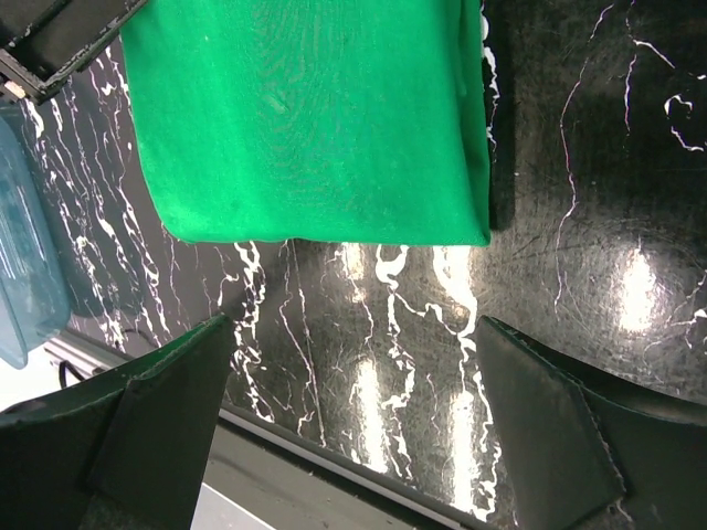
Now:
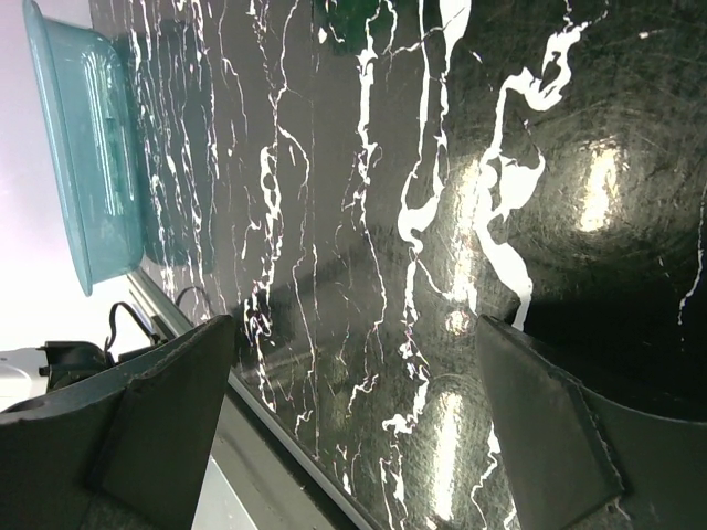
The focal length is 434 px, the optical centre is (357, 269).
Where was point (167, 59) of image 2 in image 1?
[90, 133]
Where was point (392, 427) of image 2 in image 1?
[390, 406]
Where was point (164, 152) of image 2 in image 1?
[93, 216]
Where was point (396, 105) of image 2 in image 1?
hidden
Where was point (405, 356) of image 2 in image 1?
[394, 356]
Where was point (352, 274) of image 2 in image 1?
[340, 307]
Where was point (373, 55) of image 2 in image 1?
hidden
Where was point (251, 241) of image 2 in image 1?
[228, 290]
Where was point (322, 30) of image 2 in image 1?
hidden
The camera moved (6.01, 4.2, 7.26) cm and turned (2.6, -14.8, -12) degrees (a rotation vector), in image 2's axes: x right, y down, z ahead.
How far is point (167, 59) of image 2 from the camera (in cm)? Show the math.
Match in image 1: (90, 133)
Lens distortion: small
With the camera's turn undone = (90, 133) rotated by (-2.6, 14.8, 12) degrees = (255, 132)
Shift in x = 255 - 167 = 88 px
Pixels from centre = 255 - 357 = -102 px
Depth = (focal length * move right - pixels from centre * move ahead) / shift = (434 * 6.01 - (-102) * 7.26) / 88 = (2608.34 - (-740.52)) / 88 = 3348.86 / 88 = 38.1 cm
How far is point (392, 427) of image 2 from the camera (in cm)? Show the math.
Match in image 1: (390, 406)
Lens distortion: small
With the camera's turn undone = (390, 406) rotated by (-2.6, 14.8, 12) degrees = (474, 451)
Shift in x = 474 - 392 = 82 px
Pixels from centre = 474 - 357 = 117 px
Depth = (focal length * move right - pixels from centre * move ahead) / shift = (434 * 6.01 - 117 * 7.26) / 82 = (2608.34 - 849.42) / 82 = 1758.92 / 82 = 21.5 cm
